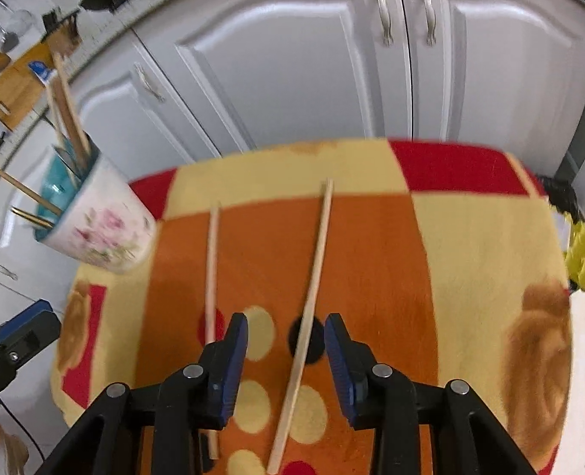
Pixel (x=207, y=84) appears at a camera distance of 0.44 m.
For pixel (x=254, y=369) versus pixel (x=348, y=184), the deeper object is pixel (x=348, y=184).
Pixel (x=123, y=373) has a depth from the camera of 0.20 m.
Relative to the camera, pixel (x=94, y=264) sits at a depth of 0.23 m.
